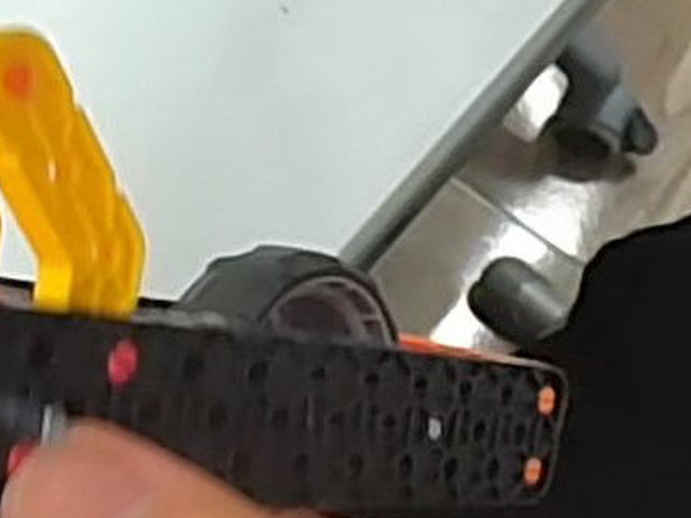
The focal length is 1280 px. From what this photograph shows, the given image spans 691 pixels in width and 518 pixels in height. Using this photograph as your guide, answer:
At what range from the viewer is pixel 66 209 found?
155 millimetres

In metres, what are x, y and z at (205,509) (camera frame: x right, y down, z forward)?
(-0.016, 0.029, 0.147)

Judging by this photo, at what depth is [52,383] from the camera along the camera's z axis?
0.148 metres

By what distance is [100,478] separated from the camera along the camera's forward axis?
0.464ft

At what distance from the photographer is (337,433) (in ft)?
0.624

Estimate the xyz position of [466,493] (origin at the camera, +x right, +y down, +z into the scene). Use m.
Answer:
(0.020, 0.039, 0.218)

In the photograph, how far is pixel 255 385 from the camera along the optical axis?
0.174 meters

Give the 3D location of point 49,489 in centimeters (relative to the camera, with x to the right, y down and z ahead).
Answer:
(-3.3, 2.6, 13.9)

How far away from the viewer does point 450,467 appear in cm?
21.5

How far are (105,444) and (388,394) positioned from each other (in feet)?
0.210

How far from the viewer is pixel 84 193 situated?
15.6 centimetres

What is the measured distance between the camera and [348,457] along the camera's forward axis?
19.3 cm

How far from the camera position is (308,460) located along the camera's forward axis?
7.29 inches
